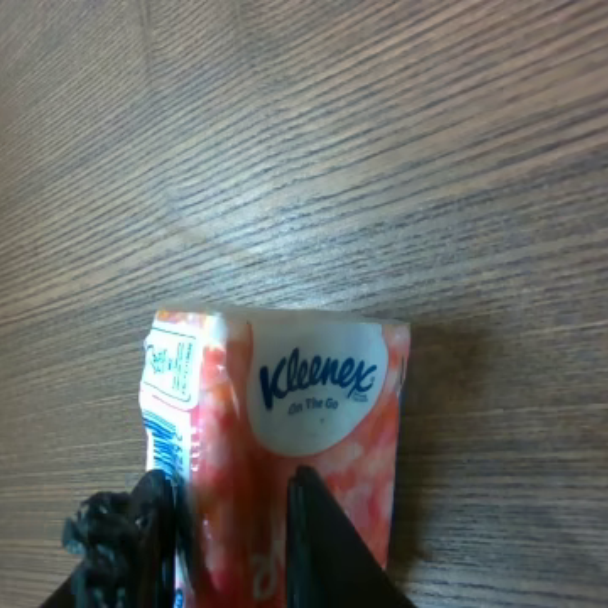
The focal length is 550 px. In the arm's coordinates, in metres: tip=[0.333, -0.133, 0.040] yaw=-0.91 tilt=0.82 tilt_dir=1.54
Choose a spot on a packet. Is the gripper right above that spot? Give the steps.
Packet: pixel (272, 382)
Where the gripper would land: (228, 498)
Error right in the picture ≈ 0.012 m
Error up in the picture ≈ 0.022 m
Picture right, in the arm's axes = (cos(yaw), sin(yaw)) = (cos(-0.91), sin(-0.91)) = (0.614, -0.790)
Picture up, in the arm's axes = (-sin(yaw), cos(yaw)) = (0.790, 0.614)
Move = error right · picture right + error up · picture up = 0.012 · (0.614, -0.790) + 0.022 · (0.790, 0.614) = (0.025, 0.004) m
Target = tip + move = (0.333, -0.133) + (0.025, 0.004) = (0.358, -0.129) m
Distance to move = √(0.025² + 0.004²) = 0.025 m
Lined up (within 0.02 m)? 0.025 ≥ 0.02, so no
